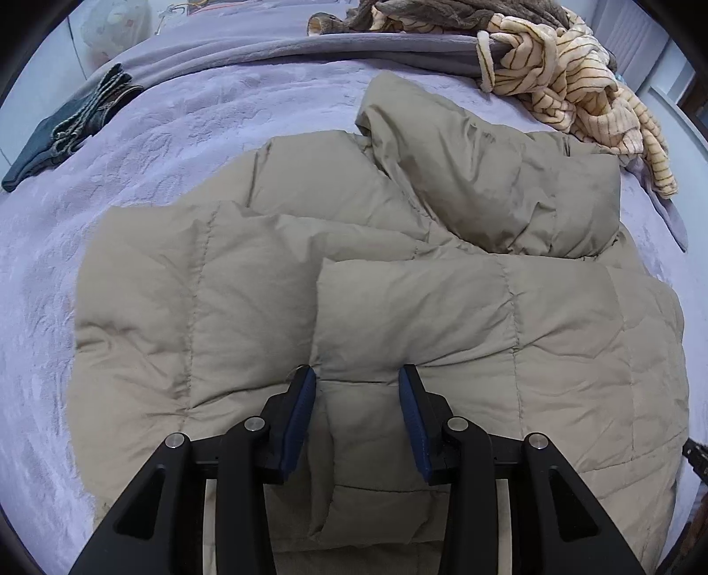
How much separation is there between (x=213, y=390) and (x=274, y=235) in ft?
0.226

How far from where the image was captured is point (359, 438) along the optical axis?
0.095 meters

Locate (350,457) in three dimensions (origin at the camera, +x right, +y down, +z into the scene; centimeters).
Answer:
(-0.2, 6.0, 9.3)

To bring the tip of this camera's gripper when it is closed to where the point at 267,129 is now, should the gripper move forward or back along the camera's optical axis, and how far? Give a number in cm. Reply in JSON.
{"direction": "forward", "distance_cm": 5.9}

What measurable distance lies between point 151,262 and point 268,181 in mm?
72

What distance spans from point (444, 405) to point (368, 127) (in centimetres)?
16.2

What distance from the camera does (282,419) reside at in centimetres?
7.6

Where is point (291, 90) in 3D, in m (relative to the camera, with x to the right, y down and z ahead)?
(-0.066, -0.217, 0.212)

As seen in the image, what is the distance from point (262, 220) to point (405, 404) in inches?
3.80

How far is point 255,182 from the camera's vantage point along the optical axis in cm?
12.8

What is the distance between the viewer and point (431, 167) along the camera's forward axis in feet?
0.427

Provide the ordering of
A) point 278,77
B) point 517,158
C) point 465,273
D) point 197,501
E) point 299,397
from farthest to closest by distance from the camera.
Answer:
point 278,77
point 517,158
point 465,273
point 299,397
point 197,501

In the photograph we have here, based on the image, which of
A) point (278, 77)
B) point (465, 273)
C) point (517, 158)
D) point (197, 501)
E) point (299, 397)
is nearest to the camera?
point (197, 501)

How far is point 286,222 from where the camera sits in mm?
115

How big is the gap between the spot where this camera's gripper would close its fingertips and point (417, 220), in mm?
85

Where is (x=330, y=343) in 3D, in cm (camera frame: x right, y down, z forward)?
(-1.0, 1.6, 10.3)

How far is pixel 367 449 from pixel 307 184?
0.409 ft

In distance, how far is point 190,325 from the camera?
0.098m

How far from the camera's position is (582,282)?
11.9cm

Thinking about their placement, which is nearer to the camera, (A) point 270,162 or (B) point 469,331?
(B) point 469,331

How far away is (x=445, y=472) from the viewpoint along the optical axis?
0.061 meters

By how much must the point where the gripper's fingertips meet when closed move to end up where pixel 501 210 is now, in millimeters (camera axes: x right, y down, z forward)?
(81, -86, 1)

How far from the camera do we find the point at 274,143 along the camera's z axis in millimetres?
135

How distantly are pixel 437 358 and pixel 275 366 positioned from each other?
0.064m

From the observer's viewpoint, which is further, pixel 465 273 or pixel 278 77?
pixel 278 77

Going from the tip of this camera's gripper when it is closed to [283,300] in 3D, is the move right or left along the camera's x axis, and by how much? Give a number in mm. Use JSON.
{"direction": "left", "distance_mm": 28}

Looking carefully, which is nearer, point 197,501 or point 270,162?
point 197,501
